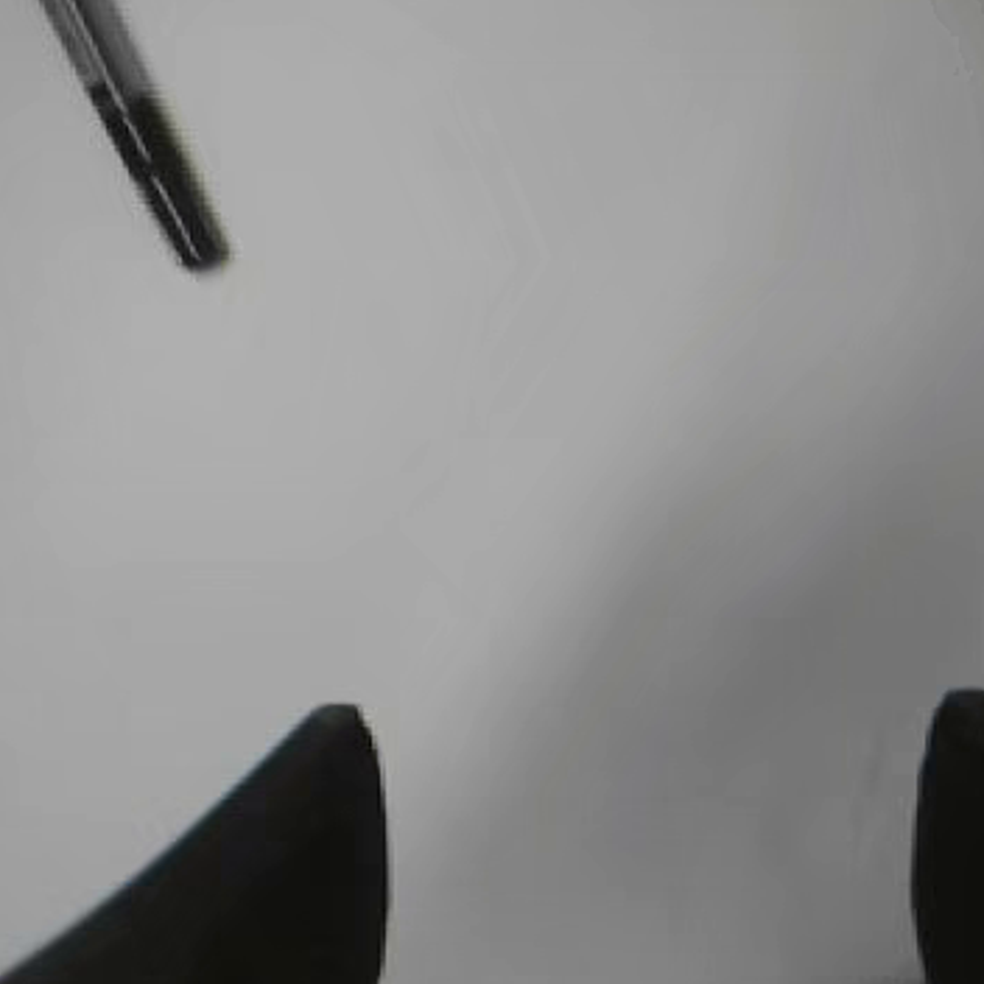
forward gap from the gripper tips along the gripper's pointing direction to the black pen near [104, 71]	5 inches
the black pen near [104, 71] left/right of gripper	Left
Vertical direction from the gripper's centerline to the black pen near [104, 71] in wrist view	Up
